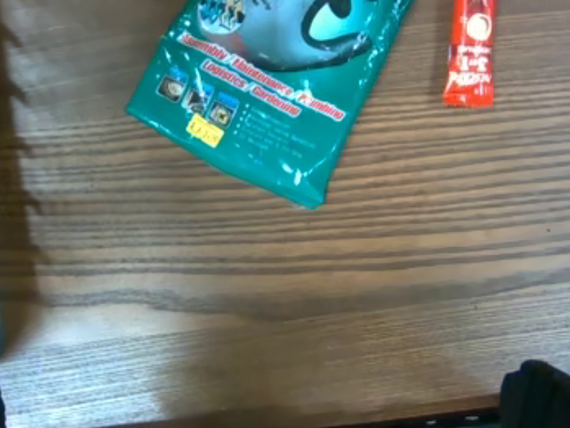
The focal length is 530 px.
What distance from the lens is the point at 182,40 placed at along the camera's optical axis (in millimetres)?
327

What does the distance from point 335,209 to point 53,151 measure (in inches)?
7.66

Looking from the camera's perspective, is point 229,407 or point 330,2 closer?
point 330,2

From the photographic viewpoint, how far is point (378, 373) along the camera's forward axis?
0.381 metres

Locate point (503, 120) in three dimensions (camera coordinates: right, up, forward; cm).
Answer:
(14.7, 6.4, 36.3)

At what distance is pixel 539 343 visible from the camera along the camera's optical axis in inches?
15.17

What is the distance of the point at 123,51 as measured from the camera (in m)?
0.342

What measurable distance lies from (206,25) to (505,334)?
11.54 inches

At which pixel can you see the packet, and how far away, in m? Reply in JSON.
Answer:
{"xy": [283, 53], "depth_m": 0.332}

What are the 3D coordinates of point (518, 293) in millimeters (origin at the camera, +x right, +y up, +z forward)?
(163, -55, 379)

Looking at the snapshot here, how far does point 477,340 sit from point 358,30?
9.03 inches

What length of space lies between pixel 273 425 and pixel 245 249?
0.425ft

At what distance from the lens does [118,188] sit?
1.157ft

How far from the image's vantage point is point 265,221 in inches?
14.25

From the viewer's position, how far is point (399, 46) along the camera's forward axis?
35.3cm

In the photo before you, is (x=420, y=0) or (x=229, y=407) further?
(x=229, y=407)

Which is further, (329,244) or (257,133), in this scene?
(329,244)

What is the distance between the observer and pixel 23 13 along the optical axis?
1.098 ft
